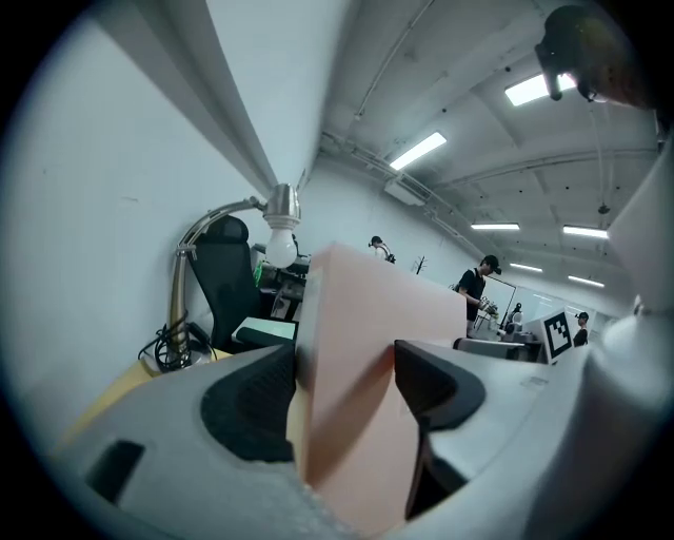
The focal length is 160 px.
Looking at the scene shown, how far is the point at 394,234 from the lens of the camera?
13.457ft

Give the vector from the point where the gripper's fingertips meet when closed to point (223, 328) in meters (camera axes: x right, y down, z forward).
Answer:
(-0.594, 0.252, 0.549)

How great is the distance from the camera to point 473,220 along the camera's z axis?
400.8 cm

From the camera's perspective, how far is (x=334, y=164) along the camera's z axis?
3390mm

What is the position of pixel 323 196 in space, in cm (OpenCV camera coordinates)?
(-41.0, -163.7, 349.4)

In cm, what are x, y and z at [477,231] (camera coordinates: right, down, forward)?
(444.0, -117.0, 420.6)

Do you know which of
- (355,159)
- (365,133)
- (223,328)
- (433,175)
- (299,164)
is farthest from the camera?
(355,159)

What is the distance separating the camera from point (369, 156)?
2946 mm

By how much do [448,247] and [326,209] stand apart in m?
4.005

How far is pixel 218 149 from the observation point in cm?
58.8

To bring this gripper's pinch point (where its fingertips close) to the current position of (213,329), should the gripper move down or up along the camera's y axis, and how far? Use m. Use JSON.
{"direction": "down", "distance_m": 0.245}

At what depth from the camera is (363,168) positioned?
3.508m

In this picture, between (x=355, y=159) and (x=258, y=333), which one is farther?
(x=355, y=159)

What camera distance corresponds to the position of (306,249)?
363.6 cm

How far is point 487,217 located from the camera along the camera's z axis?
3.472 m

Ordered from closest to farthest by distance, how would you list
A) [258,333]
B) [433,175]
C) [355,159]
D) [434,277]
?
[258,333] → [433,175] → [355,159] → [434,277]

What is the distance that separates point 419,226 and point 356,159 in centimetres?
249.3

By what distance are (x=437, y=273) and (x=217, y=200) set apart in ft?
18.022

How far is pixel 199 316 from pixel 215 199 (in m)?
0.798

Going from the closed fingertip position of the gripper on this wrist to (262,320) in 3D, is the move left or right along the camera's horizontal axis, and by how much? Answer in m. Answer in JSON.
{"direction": "left", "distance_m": 0.509}

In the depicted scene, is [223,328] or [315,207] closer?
[223,328]

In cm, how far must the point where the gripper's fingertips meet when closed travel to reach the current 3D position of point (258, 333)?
59.1

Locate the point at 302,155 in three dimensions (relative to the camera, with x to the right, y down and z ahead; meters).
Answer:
(-0.538, -1.551, 1.912)

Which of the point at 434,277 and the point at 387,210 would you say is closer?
the point at 387,210

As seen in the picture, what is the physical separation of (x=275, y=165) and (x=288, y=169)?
0.497m

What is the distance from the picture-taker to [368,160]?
2.991 m

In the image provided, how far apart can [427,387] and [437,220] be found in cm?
477.3
